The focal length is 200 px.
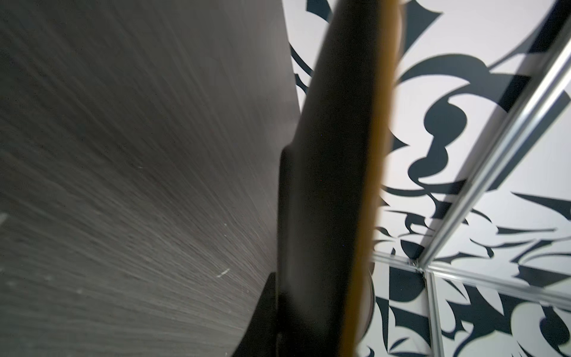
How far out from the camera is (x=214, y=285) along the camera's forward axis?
0.228m

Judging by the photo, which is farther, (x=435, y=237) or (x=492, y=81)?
(x=435, y=237)

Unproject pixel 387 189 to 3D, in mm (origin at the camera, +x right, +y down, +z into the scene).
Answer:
(289, 54, 611)

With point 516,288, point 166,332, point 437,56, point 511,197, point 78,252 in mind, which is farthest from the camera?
point 516,288

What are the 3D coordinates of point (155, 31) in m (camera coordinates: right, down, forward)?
(-0.096, -0.091, 0.139)

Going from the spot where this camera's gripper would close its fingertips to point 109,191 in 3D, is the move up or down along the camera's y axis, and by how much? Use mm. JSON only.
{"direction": "up", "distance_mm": 39}

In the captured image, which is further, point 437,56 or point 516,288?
point 516,288

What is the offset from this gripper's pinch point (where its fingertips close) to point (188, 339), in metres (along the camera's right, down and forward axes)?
(-0.104, 0.106, 0.104)

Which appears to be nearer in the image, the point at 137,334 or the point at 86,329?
the point at 86,329

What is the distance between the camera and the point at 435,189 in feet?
1.812

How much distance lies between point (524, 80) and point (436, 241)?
49.8cm

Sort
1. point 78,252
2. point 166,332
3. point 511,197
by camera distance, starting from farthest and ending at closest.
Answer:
point 511,197, point 166,332, point 78,252

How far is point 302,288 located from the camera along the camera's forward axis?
62 millimetres

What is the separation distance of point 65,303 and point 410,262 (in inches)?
39.83

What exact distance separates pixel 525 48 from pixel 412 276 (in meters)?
0.810

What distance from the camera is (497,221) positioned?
21.99 inches

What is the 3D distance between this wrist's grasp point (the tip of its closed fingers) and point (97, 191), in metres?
0.125

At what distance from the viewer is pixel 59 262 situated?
0.107 m

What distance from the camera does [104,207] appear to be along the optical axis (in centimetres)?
12.3

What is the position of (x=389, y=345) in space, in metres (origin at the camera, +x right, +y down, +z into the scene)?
(0.347, 0.588, 0.717)

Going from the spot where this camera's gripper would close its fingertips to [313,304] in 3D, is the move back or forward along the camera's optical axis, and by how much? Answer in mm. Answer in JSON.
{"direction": "back", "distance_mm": 36}

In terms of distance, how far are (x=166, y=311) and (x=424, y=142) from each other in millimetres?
537

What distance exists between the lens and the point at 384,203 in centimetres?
66.4

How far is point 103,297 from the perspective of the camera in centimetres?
12.7

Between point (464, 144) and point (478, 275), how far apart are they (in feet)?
2.117

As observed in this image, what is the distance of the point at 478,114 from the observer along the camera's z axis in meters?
0.387

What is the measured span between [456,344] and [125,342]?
97.6cm
